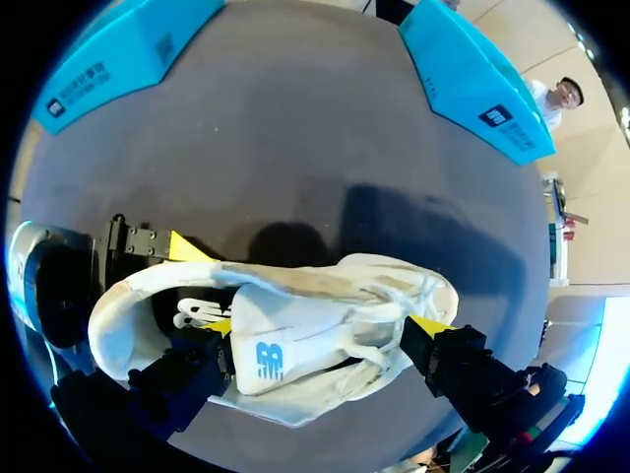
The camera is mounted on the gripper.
> What depth does the camera see pixel (227, 311) at (millimeters)?
130 mm
> please estimate depth for pixel (374, 411)
Answer in millimeters.
198 mm
> whats closer to the camera pixel (248, 82) or pixel (464, 206)
pixel (248, 82)
> What's the depth of pixel (180, 212) in this frame (millimeters)?
157 mm
> Camera distance of pixel (416, 210) (millimeters)?
227 mm
